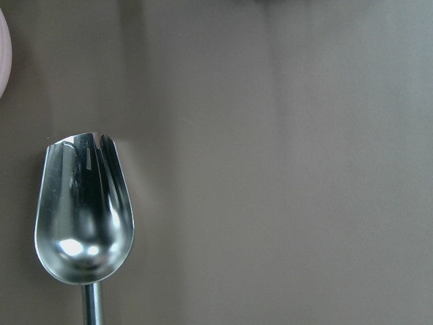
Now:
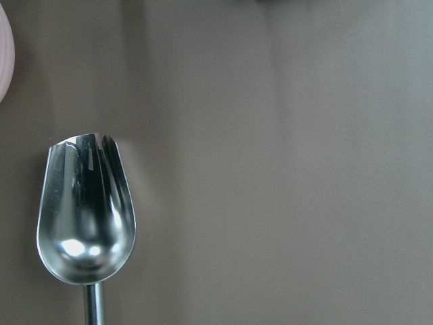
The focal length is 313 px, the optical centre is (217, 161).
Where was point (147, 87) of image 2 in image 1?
[145, 86]
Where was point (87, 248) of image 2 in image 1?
[85, 247]
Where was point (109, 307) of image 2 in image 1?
[108, 307]
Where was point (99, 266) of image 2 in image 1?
[97, 266]
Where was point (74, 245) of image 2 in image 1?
[72, 245]
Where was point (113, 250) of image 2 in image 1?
[111, 249]
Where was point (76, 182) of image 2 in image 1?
[74, 182]
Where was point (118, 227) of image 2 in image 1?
[117, 227]
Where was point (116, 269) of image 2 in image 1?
[115, 268]
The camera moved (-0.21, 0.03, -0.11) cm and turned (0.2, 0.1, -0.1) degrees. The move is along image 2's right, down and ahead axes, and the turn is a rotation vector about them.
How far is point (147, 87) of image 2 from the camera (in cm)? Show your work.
In image 1: (145, 86)
Lens distortion: small
Without the rotation = (145, 86) rotated by (-0.2, -0.1, 0.1) degrees = (145, 87)
Shift in x = 145 − 147 = -2 px, too small to triangulate
Estimated depth ≈ 32.7 cm
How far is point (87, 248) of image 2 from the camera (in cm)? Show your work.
In image 1: (85, 247)
Lens distortion: small
Without the rotation = (85, 247) rotated by (-0.2, -0.1, 0.1) degrees = (84, 248)
Shift in x = 84 − 87 = -3 px, too small to triangulate
Estimated depth ≈ 30.2 cm
